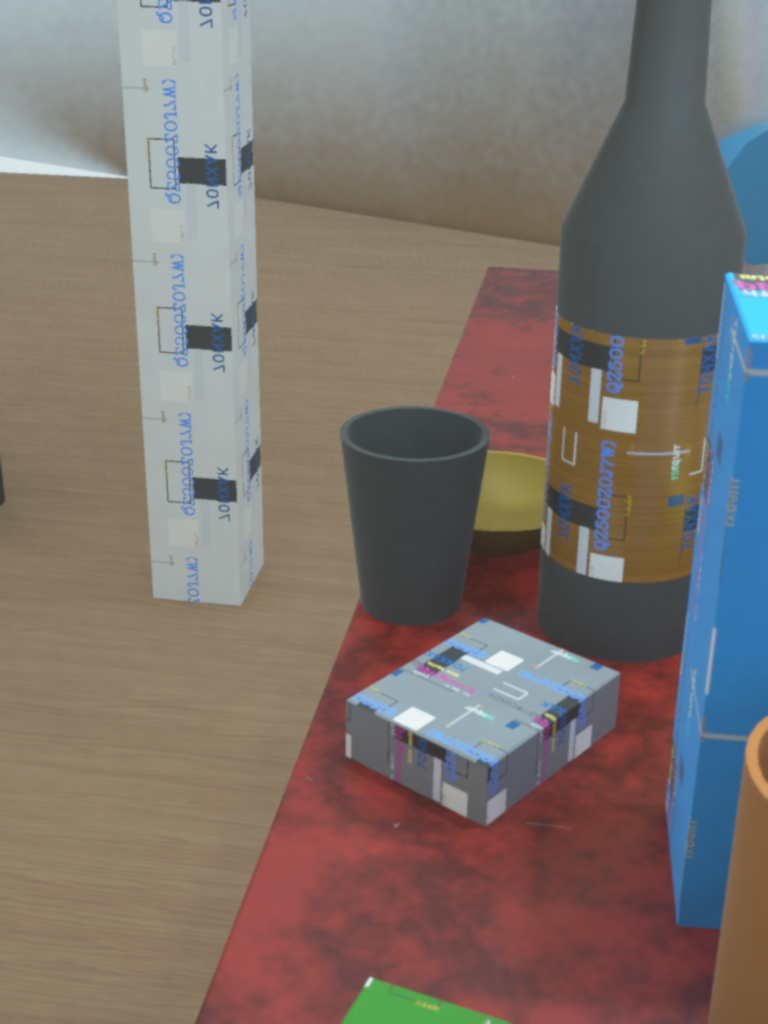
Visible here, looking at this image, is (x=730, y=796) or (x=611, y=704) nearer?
(x=730, y=796)

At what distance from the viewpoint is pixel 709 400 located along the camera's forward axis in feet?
1.976

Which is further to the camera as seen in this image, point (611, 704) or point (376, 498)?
point (376, 498)

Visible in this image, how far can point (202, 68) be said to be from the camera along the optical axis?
1.924 m

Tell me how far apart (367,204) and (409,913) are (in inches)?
168.98

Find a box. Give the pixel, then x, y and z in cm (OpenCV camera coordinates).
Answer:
(482,718), at (3.8, 7.9, 55.3)

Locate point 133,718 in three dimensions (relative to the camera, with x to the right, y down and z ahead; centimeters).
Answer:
(-34.0, 28.0, 197.0)

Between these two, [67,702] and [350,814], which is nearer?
[350,814]

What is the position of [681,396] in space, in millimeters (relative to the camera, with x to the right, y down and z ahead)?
(122, -47, 594)

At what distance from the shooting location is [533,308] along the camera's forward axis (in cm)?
113.8

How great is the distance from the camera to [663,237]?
56.7 centimetres

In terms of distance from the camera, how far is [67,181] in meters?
5.060

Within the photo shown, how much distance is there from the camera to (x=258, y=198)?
4.856 m

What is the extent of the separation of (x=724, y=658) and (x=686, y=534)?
0.614ft

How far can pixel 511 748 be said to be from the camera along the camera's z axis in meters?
0.535

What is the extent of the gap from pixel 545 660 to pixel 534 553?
0.157m

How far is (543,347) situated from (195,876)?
887 mm

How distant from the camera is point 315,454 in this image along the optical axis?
2.829m
